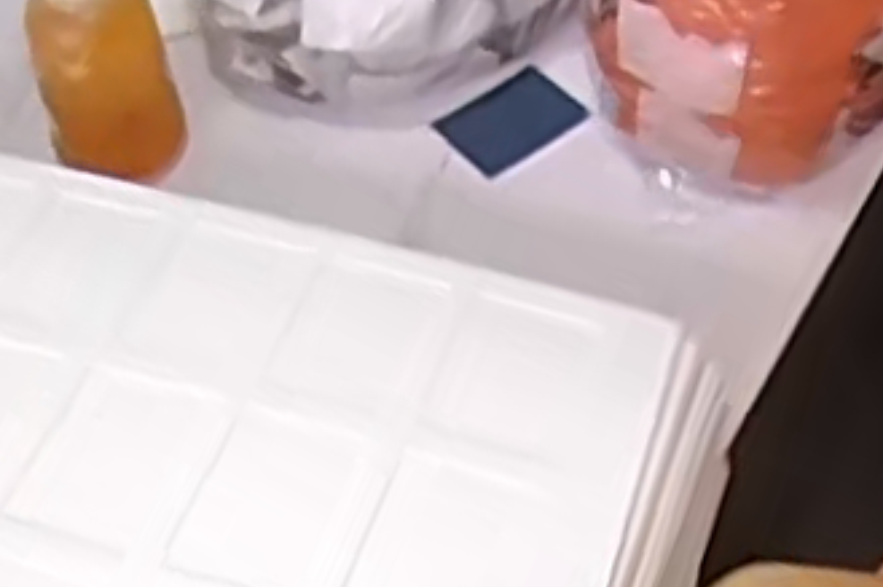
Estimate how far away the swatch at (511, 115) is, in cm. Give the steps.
Edge pixels: (458, 154), (566, 90)
Real size ≈ 6.2 cm
Size in pixels = √((566 − 458)² + (154 − 90)²) = 126 px
Focal length ≈ 1550 px
Depth = focal length × real size / size in pixels = 1550 × 6.2 / 126 = 76.3 cm
